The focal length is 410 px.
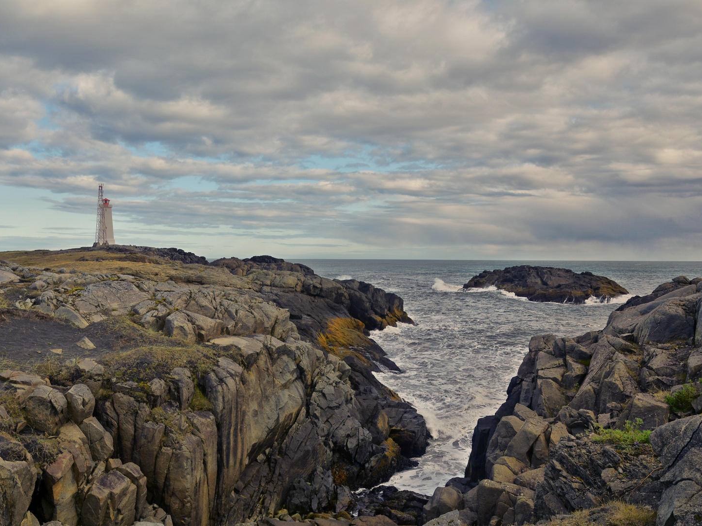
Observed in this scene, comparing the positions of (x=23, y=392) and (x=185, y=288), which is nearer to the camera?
(x=23, y=392)

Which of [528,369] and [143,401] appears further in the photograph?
[528,369]

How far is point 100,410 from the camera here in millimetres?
12166

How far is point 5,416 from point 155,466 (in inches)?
156

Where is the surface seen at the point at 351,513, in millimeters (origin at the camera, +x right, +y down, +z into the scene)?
(27, 9977, 16446)

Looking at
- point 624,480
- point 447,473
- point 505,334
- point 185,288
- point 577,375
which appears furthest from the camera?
point 505,334

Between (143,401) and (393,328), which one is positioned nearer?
(143,401)

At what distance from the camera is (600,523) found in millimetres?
8618

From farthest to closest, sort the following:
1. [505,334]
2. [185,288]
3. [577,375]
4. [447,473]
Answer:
[505,334] > [185,288] > [447,473] > [577,375]

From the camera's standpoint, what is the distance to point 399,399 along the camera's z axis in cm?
2898

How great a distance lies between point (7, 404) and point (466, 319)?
5531 centimetres

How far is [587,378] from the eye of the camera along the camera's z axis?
16.7 meters

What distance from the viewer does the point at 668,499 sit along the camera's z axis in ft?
26.4

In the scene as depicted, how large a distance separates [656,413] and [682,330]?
5.60m

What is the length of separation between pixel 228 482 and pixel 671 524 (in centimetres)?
1233

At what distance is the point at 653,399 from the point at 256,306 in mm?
17649

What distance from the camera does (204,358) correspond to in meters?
15.2

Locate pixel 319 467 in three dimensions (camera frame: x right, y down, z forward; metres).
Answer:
(-1.32, 8.59, 17.36)

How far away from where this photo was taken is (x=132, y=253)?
68170 mm

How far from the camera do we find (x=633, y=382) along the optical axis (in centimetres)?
1466

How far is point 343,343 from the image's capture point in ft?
125

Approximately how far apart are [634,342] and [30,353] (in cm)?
2341

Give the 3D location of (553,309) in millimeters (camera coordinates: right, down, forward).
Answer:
(36002, 8246, 73328)
